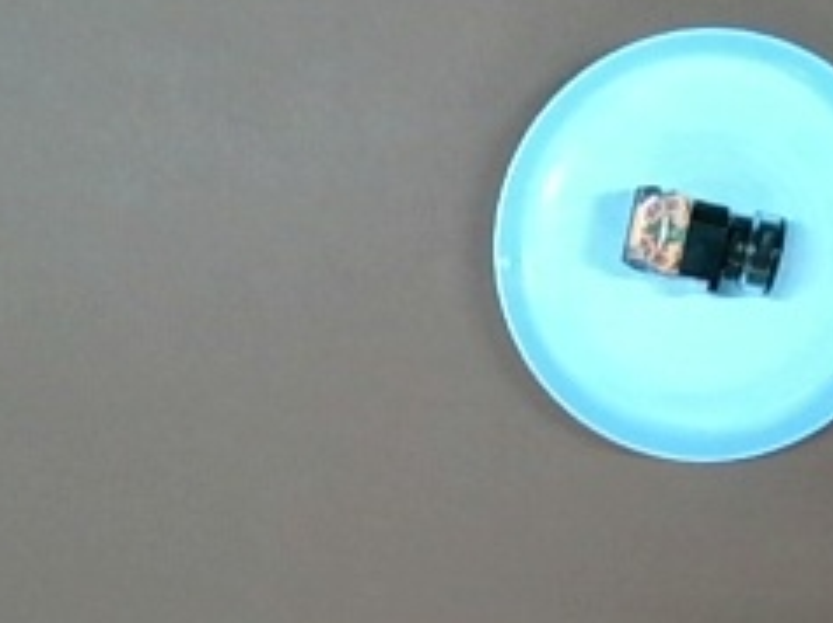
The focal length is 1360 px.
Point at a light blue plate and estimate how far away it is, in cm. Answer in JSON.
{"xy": [743, 120], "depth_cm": 59.0}
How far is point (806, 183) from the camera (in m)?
0.594
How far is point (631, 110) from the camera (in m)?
0.590
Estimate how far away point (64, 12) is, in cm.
59.7
